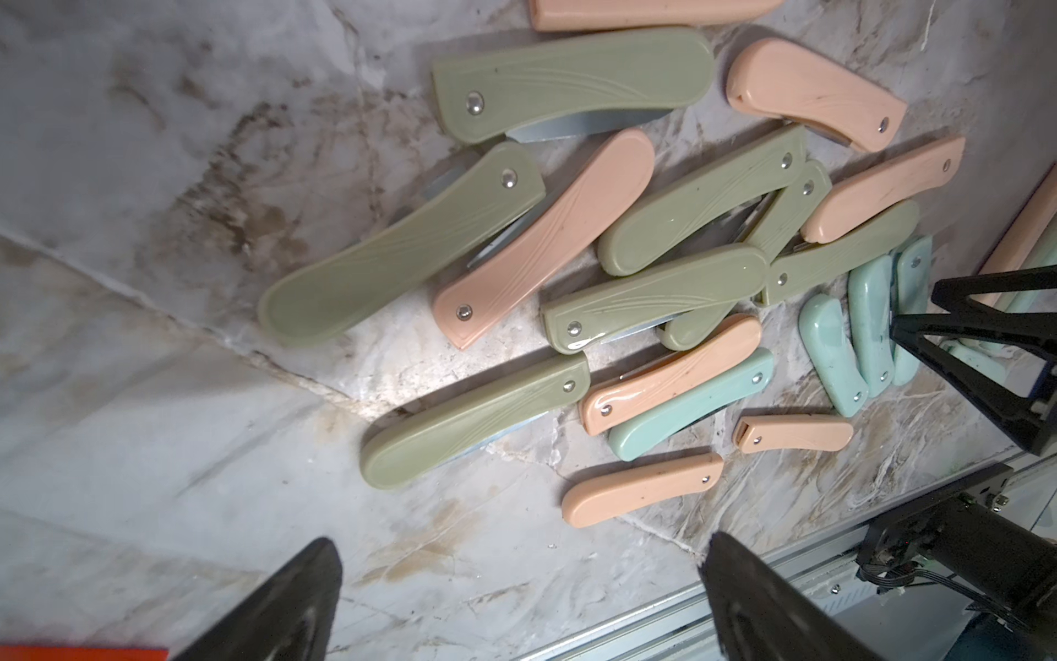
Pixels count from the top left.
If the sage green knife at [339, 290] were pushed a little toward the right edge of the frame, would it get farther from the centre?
no

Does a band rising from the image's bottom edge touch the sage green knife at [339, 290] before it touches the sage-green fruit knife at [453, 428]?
no

